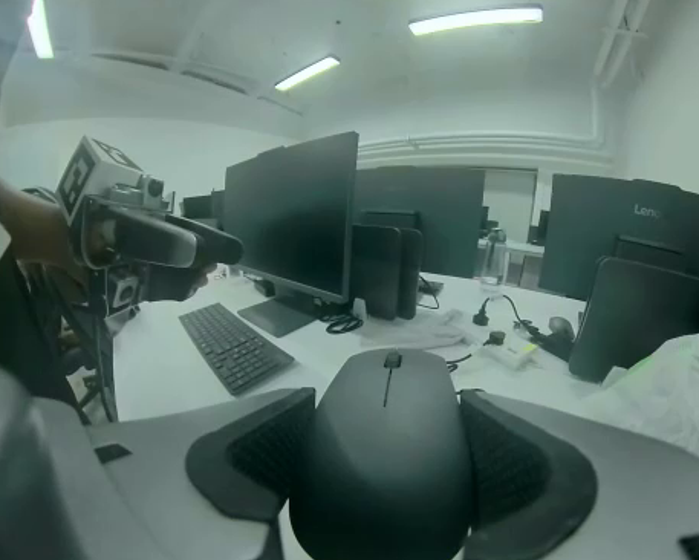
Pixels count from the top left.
(1) Find the depth of the spot at pixel (372, 279). Tell me briefly.
Solution: Somewhere near 58.1cm.
(2) Say the depth of the mouse at (386, 465). Tell me briefly.
Solution: 5.9cm from the camera.
(3) Along the viewing direction, how far away is the spot at pixel (424, 331)? Tell me briefly.
Solution: 54.9cm, roughly.
(4) For the spot at pixel (357, 127) and the spot at pixel (370, 256), whose distance to the camera is larger? Answer in a sentence.
Solution: The spot at pixel (357, 127) is more distant.
